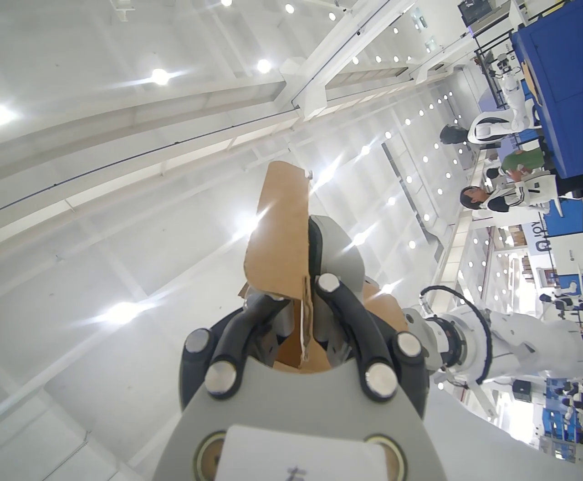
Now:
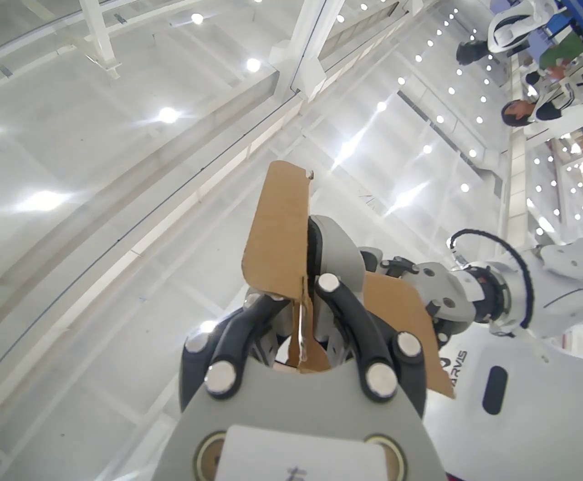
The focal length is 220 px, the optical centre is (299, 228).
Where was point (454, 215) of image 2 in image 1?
[397, 265]
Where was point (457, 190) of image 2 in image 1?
[405, 245]
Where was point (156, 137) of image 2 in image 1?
[140, 93]
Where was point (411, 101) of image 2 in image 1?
[391, 155]
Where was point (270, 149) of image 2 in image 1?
[252, 149]
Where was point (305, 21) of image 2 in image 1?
[324, 48]
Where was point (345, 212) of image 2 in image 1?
hidden
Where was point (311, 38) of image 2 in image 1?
[324, 66]
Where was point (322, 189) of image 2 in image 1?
hidden
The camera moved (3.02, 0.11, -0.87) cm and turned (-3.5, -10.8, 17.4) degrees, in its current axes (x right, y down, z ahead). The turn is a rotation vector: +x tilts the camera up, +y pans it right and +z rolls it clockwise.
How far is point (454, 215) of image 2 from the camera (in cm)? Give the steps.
Match in image 1: (397, 265)
Lens distortion: small
Without the rotation = (397, 265) rotated by (3.5, 10.8, -17.4) degrees = (456, 214)
Parallax in x = 456 - 454 = 2 px, too small to triangulate
Depth by eye ≈ 467.8 cm
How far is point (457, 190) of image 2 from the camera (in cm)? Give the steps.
Match in image 1: (405, 245)
Lens distortion: small
Without the rotation = (405, 245) rotated by (3.5, 10.8, -17.4) degrees = (460, 190)
Parallax in x = 460 - 457 = 3 px, too small to triangulate
Depth by eye ≈ 492.9 cm
